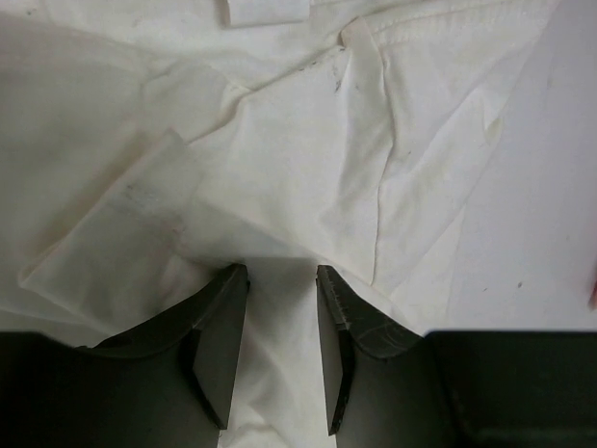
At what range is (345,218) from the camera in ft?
0.54

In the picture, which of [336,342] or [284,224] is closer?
[336,342]

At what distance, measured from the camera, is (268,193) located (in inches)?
5.56

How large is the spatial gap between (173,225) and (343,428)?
0.271 feet

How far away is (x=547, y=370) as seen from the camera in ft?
0.11

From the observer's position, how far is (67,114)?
0.10 metres

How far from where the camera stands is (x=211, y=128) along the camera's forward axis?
0.408ft

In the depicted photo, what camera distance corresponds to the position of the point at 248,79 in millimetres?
131

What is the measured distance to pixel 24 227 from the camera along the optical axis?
10.6 cm

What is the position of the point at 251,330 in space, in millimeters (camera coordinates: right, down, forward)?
(-20, 45, 157)

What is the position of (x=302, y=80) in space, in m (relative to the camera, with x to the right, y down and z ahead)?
(0.002, -0.052, 0.138)

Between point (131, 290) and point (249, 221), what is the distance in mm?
46

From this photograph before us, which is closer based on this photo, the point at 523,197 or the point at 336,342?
the point at 336,342

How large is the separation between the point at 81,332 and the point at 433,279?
195 millimetres

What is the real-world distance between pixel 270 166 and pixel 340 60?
4.9 cm

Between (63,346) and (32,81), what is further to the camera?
(32,81)

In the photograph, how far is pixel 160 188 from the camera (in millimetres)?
117

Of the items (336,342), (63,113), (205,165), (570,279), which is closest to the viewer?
(336,342)

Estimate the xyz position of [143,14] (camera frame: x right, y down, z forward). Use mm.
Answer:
(-44, -60, 107)

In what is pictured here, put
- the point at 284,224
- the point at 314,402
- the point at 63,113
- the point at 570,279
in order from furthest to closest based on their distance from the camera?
the point at 570,279 → the point at 314,402 → the point at 284,224 → the point at 63,113

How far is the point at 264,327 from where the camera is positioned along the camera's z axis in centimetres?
15.9

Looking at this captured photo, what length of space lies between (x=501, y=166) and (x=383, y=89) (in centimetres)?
13.0

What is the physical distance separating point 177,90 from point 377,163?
0.286 ft
